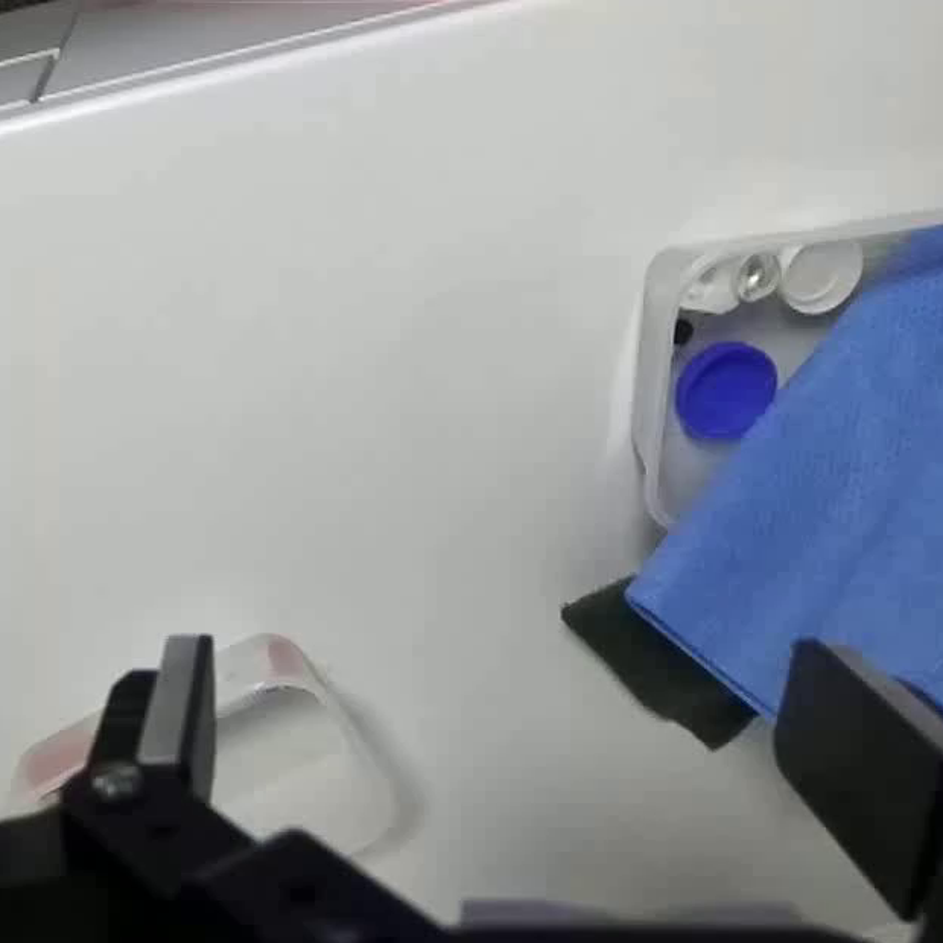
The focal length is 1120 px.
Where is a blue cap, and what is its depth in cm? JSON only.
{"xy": [727, 390], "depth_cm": 43.3}
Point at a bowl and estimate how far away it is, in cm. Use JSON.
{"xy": [657, 350], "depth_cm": 42.0}
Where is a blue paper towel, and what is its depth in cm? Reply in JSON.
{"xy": [942, 472], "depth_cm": 40.6}
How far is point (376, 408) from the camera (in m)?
0.426
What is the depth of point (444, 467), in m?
0.445
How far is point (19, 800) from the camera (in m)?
0.485
